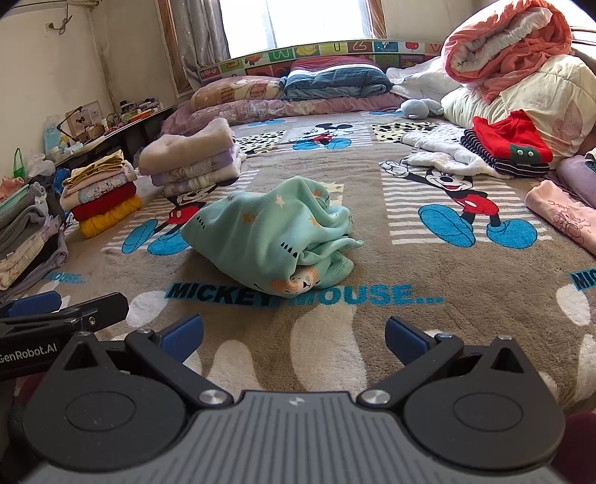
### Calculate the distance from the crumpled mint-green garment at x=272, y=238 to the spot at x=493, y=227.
14.0 inches

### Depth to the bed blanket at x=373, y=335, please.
10.6 inches

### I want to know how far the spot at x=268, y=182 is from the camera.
24.3 inches

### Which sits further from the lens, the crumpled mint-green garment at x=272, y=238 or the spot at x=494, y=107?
The spot at x=494, y=107

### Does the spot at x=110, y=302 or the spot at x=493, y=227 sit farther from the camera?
The spot at x=493, y=227

